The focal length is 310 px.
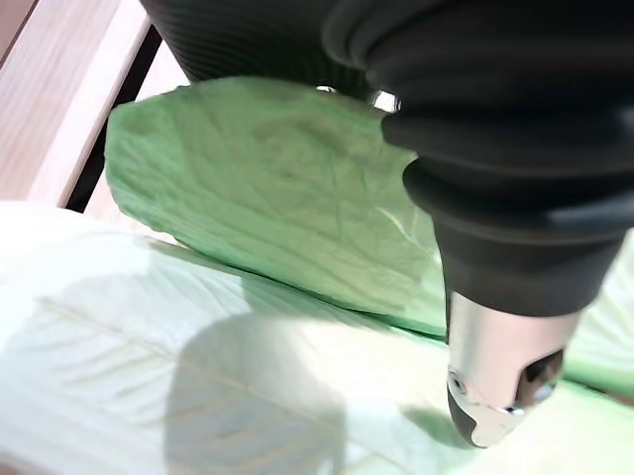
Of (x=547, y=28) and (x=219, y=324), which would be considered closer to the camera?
(x=547, y=28)

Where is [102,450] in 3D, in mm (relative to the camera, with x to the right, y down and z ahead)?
(-58, 51, 82)

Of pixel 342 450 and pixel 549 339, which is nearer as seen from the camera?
pixel 549 339

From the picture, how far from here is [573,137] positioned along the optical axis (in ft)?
0.15

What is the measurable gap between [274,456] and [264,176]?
0.08 m

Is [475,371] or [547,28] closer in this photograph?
[547,28]

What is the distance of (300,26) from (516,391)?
9.5cm

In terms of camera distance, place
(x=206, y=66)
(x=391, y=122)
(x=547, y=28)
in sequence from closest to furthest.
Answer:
(x=547, y=28) → (x=391, y=122) → (x=206, y=66)

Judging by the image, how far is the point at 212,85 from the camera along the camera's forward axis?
88mm

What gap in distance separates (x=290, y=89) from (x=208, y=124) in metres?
0.03

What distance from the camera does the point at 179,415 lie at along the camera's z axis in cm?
9.1

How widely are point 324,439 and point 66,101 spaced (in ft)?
0.70

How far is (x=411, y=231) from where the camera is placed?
9.4cm

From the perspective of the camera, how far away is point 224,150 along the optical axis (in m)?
0.09

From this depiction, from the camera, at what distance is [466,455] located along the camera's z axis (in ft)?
0.33

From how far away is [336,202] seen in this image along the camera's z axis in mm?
94

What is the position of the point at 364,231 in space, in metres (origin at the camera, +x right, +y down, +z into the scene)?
(0.013, -0.008, 0.097)

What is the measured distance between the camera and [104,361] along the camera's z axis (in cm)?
9.5

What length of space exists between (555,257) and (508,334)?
2.1 cm

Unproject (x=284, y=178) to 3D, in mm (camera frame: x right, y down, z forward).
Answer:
(-12, -23, 93)

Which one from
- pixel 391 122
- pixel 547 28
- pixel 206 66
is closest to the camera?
pixel 547 28

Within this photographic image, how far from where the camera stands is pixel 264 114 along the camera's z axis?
0.282 feet

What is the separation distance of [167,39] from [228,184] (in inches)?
1.51
